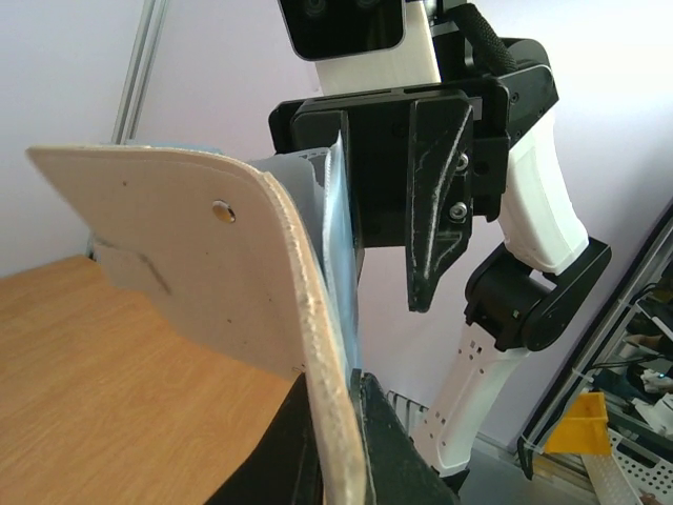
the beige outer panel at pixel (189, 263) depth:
13 cm
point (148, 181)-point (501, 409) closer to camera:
Point (148, 181)
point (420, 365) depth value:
85 cm
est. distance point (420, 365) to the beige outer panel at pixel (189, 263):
79 cm
